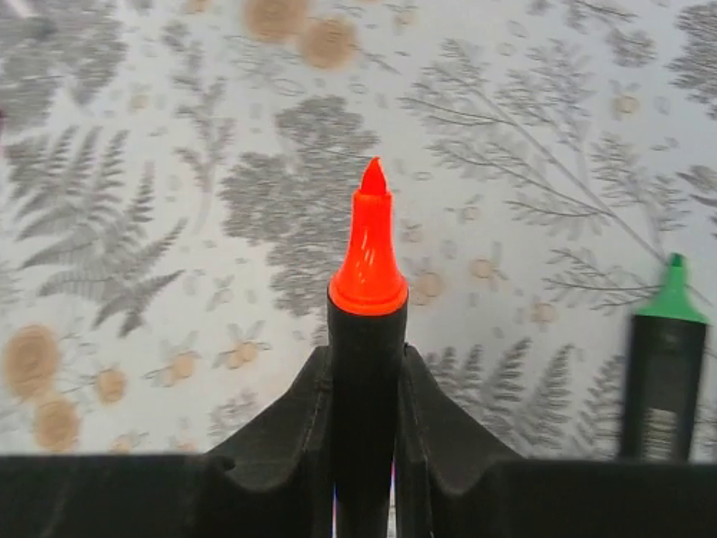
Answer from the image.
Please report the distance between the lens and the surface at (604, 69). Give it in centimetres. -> 25.3
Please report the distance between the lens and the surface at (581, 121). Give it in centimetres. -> 25.1
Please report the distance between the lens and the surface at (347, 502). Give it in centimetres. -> 12.7
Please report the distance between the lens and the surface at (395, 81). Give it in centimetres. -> 28.3
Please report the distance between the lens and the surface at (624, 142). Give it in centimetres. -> 24.3
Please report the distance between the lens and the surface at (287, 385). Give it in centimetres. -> 26.6
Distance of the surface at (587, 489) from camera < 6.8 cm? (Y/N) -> Y
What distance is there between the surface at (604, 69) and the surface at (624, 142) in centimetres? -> 3.6
